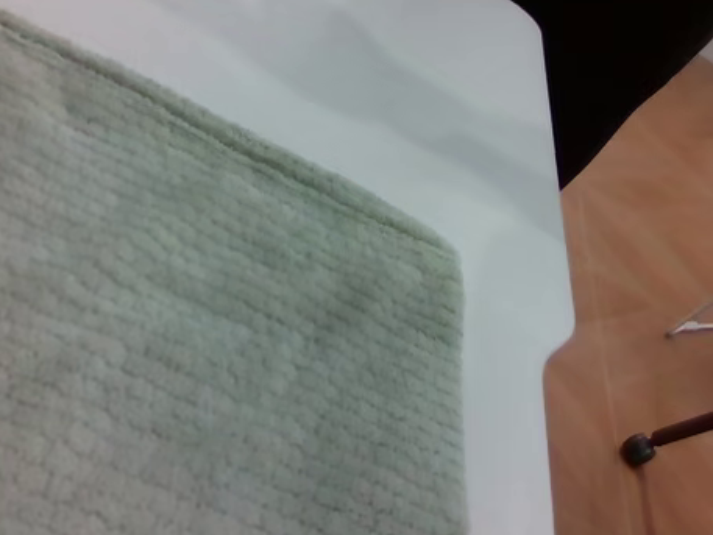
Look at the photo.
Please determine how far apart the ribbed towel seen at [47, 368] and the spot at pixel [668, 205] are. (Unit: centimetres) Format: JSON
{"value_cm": 260.3}

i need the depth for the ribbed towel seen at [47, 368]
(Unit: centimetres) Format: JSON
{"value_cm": 29.4}

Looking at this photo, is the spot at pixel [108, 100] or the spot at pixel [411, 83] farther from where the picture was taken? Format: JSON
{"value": "spot at pixel [411, 83]"}

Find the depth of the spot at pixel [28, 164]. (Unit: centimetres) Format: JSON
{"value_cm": 34.6}

